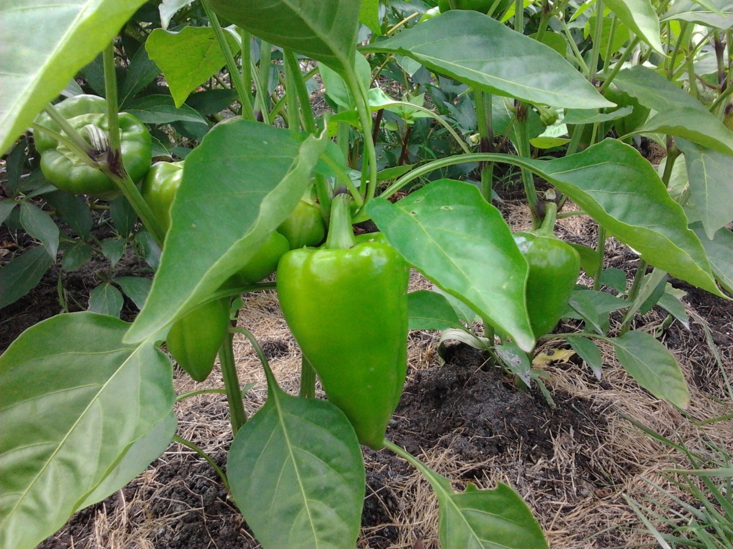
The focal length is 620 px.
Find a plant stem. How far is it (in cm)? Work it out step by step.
Pixel: (231, 383)
Endpoints: (226, 332), (236, 433)
Size in the image = sqrt((236 - 226)^2 + (433 - 332)^2) = 101 px
Actual size: about 7.2 cm
Depth = focal length * actual size / size in the image = 620 * 7.2 / 101 = 44.2 cm
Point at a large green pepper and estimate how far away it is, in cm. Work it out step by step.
Pixel: (349, 320)
Endpoints: (334, 199), (378, 447)
Size in the image = sqrt((378 - 334)^2 + (447 - 199)^2) = 252 px
Actual size: about 13.5 cm
Depth = focal length * actual size / size in the image = 620 * 13.5 / 252 = 33.2 cm
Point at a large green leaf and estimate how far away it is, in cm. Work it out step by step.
Pixel: (493, 60)
Endpoints: (366, 47), (612, 104)
Size in the image = sqrt((612 - 366)^2 + (104 - 47)^2) = 253 px
Actual size: about 14.0 cm
Depth = focal length * actual size / size in the image = 620 * 14.0 / 253 = 34.3 cm
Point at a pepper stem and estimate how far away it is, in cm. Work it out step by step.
Pixel: (340, 224)
Endpoints: (339, 248), (342, 193)
Size in the image = sqrt((342 - 339)^2 + (248 - 193)^2) = 55 px
Actual size: about 3.0 cm
Depth = focal length * actual size / size in the image = 620 * 3.0 / 55 = 33.8 cm
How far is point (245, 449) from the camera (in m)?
0.390
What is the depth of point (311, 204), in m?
0.364
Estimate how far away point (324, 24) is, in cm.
28.7
